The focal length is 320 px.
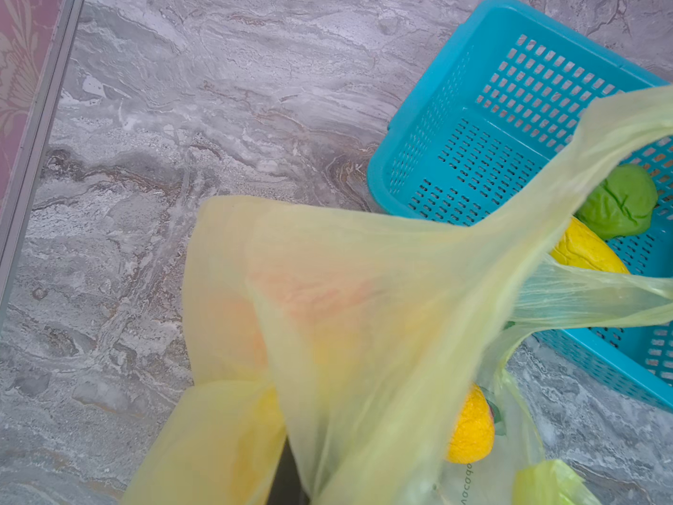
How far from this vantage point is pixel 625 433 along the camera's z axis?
0.336 m

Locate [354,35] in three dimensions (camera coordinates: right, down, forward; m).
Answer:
(0.023, -0.275, 0.434)

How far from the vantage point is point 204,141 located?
362mm

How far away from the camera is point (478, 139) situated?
40.7 centimetres

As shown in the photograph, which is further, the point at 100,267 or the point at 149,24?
the point at 149,24

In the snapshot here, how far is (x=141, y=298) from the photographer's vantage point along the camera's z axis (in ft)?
1.002

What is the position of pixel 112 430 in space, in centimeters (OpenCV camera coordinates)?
(-20.1, 14.9, 27.2)

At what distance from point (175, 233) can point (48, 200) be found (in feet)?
0.464

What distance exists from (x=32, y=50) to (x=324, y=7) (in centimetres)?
39.9

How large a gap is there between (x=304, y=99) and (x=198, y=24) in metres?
0.177

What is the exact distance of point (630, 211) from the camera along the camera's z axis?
33.3cm

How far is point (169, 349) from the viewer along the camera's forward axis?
0.296m

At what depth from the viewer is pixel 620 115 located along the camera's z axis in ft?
0.368

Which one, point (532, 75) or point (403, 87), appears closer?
point (532, 75)

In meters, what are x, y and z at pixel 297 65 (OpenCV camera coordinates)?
(-0.052, -0.225, 0.408)

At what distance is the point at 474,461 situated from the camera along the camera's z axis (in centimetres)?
28.8

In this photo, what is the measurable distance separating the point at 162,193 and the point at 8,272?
0.560 ft

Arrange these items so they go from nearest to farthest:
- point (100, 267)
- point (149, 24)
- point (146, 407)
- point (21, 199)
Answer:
point (146, 407)
point (100, 267)
point (21, 199)
point (149, 24)

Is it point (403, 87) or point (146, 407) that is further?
point (403, 87)

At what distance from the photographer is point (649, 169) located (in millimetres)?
372

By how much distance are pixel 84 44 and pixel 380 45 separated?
0.383 m

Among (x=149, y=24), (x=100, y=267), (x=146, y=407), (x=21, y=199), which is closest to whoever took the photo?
(x=146, y=407)
